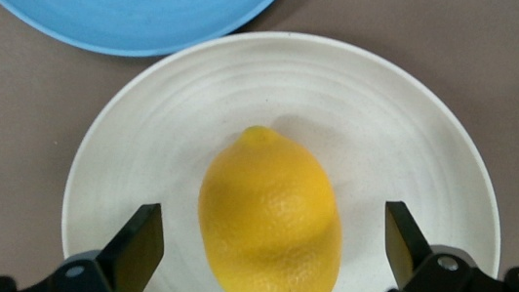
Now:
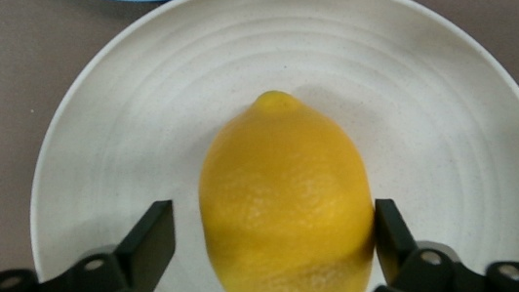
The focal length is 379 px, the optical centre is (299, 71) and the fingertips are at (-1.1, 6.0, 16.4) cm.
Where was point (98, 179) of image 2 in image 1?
[115, 197]
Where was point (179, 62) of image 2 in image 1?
[178, 99]
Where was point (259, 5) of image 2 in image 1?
[242, 52]
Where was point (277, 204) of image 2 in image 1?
[257, 221]
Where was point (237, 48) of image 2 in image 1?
[226, 86]
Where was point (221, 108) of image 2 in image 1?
[215, 136]
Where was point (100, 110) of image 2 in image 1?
[115, 143]
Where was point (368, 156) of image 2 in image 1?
[339, 172]
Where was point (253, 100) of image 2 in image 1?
[240, 130]
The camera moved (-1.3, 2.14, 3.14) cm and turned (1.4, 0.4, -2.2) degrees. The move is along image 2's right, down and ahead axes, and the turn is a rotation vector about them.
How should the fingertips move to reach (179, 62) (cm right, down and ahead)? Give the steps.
Same point in image 1: (178, 99)
Lens distortion: small
Corrected for the turn = (178, 99) rotated by (-1.4, -0.4, 2.2) degrees = (174, 104)
Shift in y = 104 - 62 = 42 px
Pixels from centre = 104 - 71 = 33 px
Depth = (focal length · move down - pixels from centre · move ahead) / shift = (379 · 2.14 - 33 · 3.14) / 42 = (811.06 - 103.62) / 42 = 707.44 / 42 = 16.8 cm
Right of the camera = (x - centre x) · depth / focal length = (179 - 299) · 16.8 / 379 = -5.3 cm
Down from the camera = (y - centre y) · depth / focal length = (62 - 71) · 16.8 / 379 = -0.4 cm
Offset = (right, down, depth) - fingertips = (-5.3, -0.4, 16.8) - (-1.1, 6.0, 16.4) = (-4.2, -6.4, 0.4) cm
Between the fingers? no
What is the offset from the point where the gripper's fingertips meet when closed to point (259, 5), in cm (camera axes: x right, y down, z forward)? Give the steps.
Same point in image 1: (242, 52)
Lens distortion: small
Corrected for the turn = (242, 52) rotated by (-1.4, -0.4, 2.2) degrees = (240, 59)
Shift in y = 59 - 5 = 54 px
Pixels from centre = 59 - 71 = -12 px
Depth = (focal length · move down - pixels from centre · move ahead) / shift = (379 · 2.14 - (-12) · 3.14) / 54 = (811.06 - (-37.68)) / 54 = 848.74 / 54 = 15.7 cm
Right of the camera = (x - centre x) · depth / focal length = (259 - 299) · 15.7 / 379 = -1.7 cm
Down from the camera = (y - centre y) · depth / focal length = (5 - 71) · 15.7 / 379 = -2.7 cm
Offset = (right, down, depth) - fingertips = (-1.7, -2.7, 15.7) - (-1.1, 6.0, 16.4) = (-0.6, -8.7, -0.7) cm
Between the fingers? no
